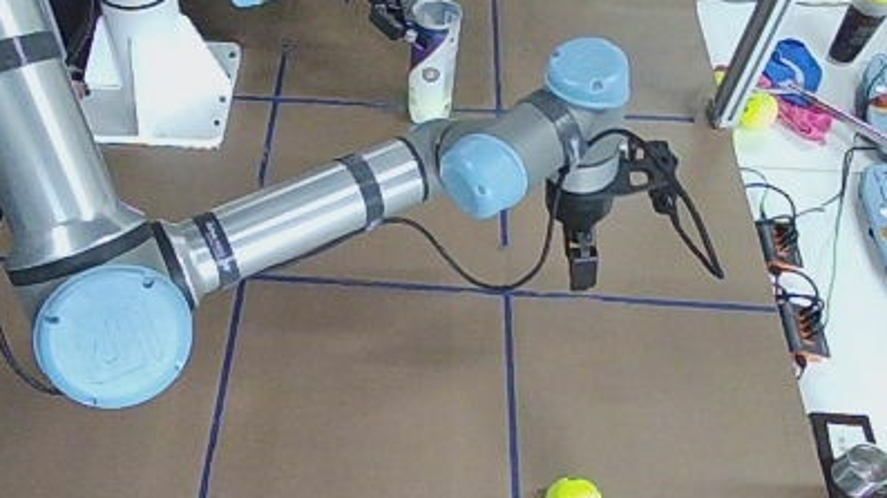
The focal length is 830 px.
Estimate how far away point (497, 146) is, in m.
0.752
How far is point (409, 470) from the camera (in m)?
1.073
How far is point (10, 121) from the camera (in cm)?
59.0
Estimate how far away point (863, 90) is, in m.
1.629
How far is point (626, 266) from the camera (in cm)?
126.7
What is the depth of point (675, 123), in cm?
144.9
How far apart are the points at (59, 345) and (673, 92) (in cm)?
127.2
